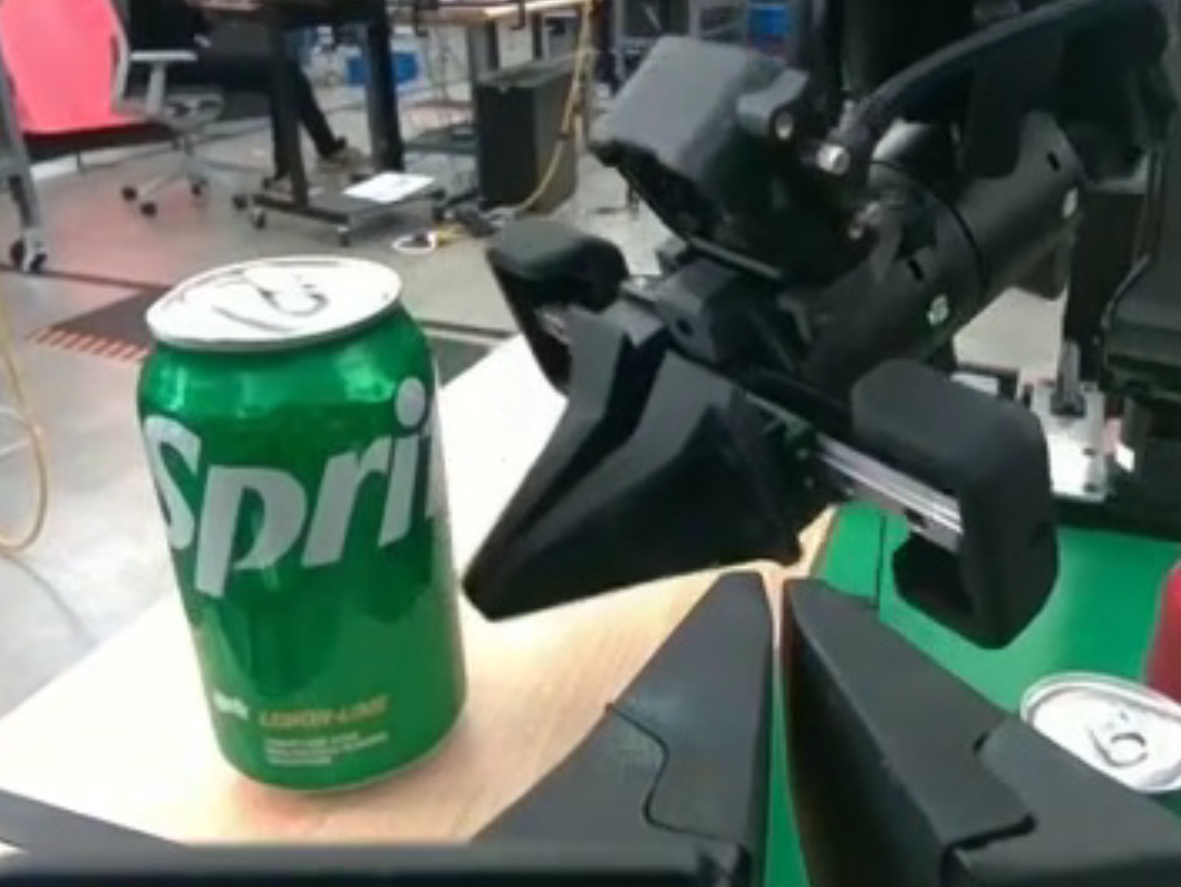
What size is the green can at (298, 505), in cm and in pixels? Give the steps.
Real size: about 13.1 cm
Opposite edges: (272, 259), (329, 788)
Apparent size = sqrt((329 - 272)^2 + (788 - 259)^2) = 532 px
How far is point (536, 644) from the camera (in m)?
0.331
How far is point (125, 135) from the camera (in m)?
4.977
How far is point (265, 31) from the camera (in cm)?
391.5
